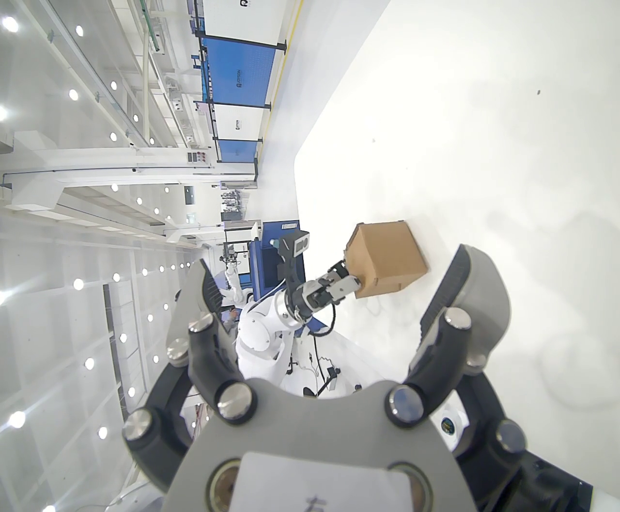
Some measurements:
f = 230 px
How far into the scene is the white tabletop seen at (460, 121), counting from the camera (metres)?
Answer:
That's 0.27 meters.
How far into the scene is the brown carton seen at (388, 263), counting from the camera (metres)?
Answer:
That's 0.32 meters.
How far into the scene is point (94, 281), counting from the camera (metres)?
Answer:
That's 3.96 meters.
How far into the scene is point (334, 55), counting from the camera (metres)?
Answer:
That's 1.97 meters.
